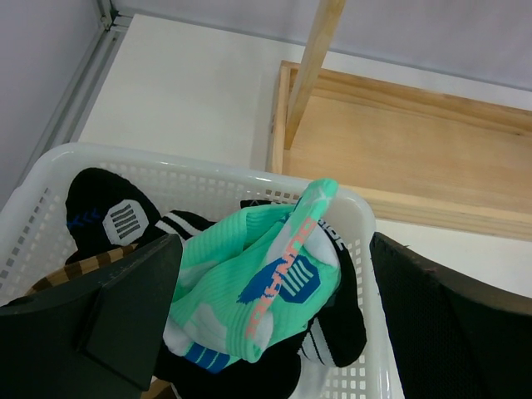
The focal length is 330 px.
[INFO] forward fingertip travel left to the basket at <36, 240>: 77 millimetres
[INFO] sideways alignment to the basket at <36, 240>: 216 millimetres left
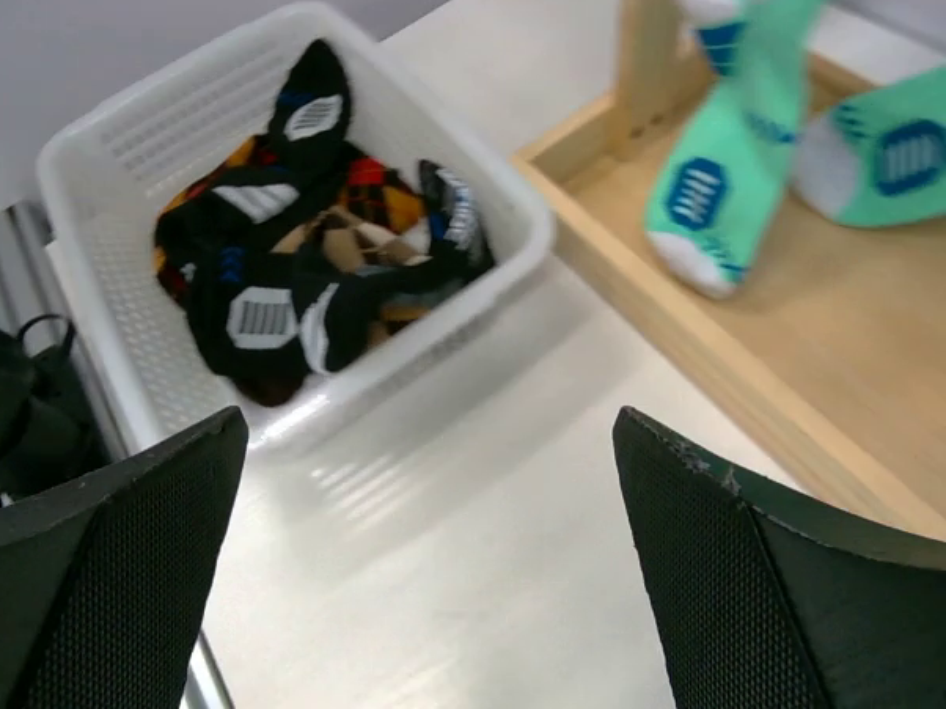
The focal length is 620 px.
[INFO] forward fingertip travel left to the mint sock at <871, 159>: 276 millimetres
[INFO] sideways alignment to the mint sock at <871, 159>: 295 millimetres right
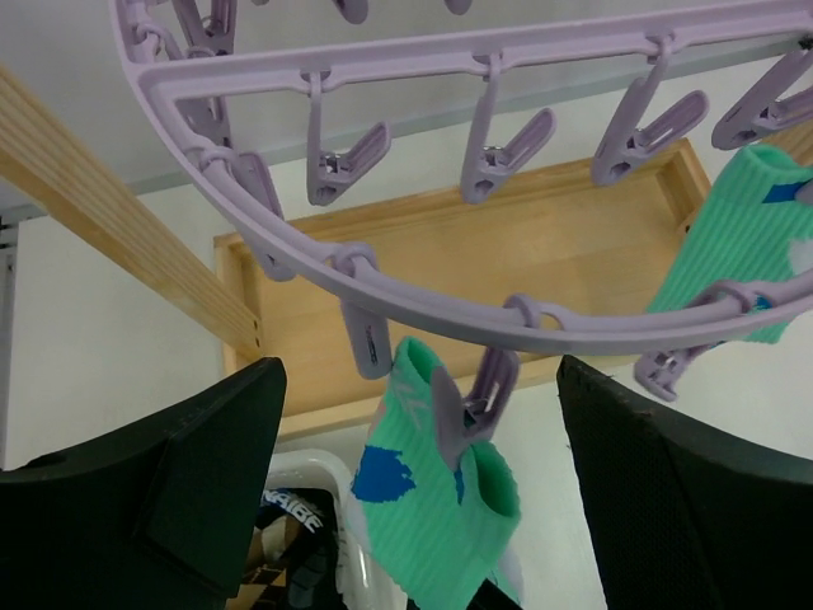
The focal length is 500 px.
[INFO] sideways alignment to the mint sock at <436, 526>: 9 millimetres right
